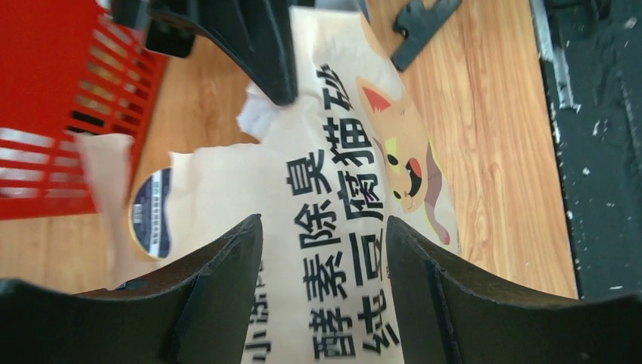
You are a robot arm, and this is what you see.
What is the depth value of the point at [427, 254]? (Unit: inches) A rough figure will do. Digits only. 4
How far does the point at [53, 245] lie from the point of view of this shot? (Unit: inches) A rough figure will do. Digits only. 16
distance from camera to the point at [506, 164]? (Unit: inches) A rough figure will do. Digits only. 13
Say the depth of the point at [532, 210]. (Unit: inches) A rough figure will do. Digits only. 12
What depth would a depth sensor at the camera report for the point at [57, 202]? (Unit: inches) A rough figure will do. Digits only. 12
